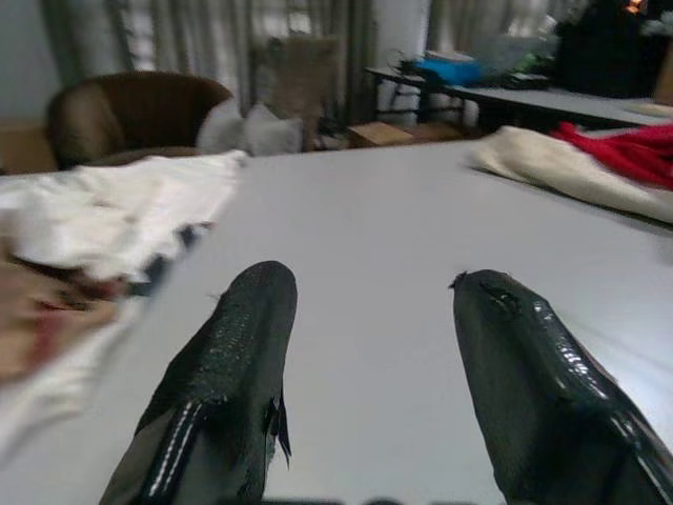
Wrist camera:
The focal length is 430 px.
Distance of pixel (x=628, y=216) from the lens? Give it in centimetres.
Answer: 49 centimeters
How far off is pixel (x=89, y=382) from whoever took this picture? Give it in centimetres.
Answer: 24 centimeters
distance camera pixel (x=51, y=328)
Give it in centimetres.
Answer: 25 centimeters
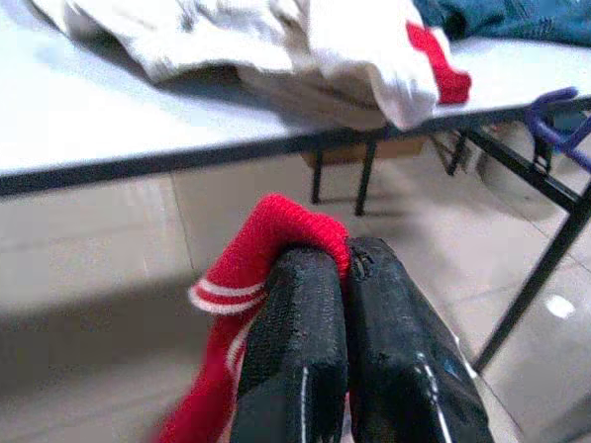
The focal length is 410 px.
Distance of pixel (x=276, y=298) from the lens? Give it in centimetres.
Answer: 7 centimeters
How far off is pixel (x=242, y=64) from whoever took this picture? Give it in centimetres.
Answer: 28 centimeters
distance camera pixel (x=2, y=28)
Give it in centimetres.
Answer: 38 centimeters
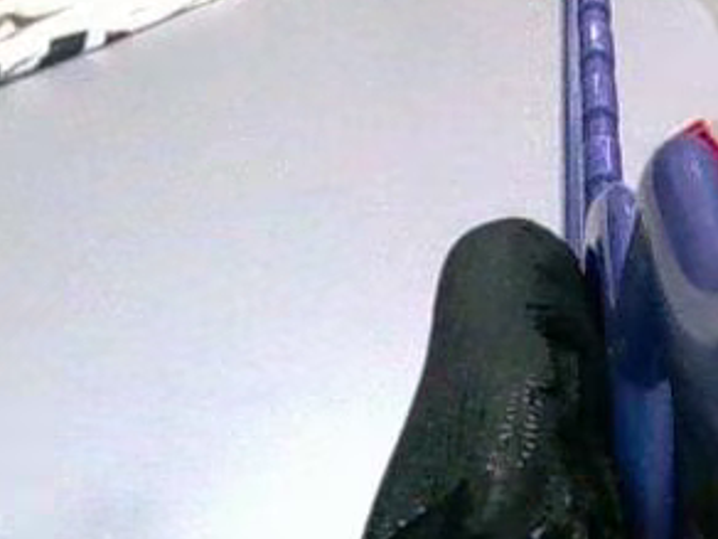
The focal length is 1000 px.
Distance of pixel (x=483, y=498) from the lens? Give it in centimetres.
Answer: 6 centimeters
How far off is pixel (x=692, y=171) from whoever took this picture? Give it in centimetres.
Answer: 8 centimeters
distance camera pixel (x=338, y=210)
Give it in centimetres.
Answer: 44 centimeters
